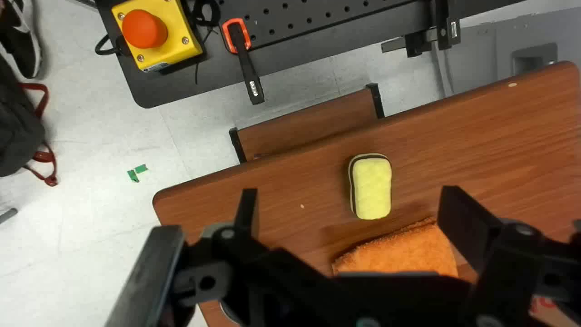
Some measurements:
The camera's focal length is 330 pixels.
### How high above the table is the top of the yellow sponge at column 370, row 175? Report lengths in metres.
0.047 metres

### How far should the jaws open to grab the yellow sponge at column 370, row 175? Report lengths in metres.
0.049 metres

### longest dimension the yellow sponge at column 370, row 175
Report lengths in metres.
0.085 metres

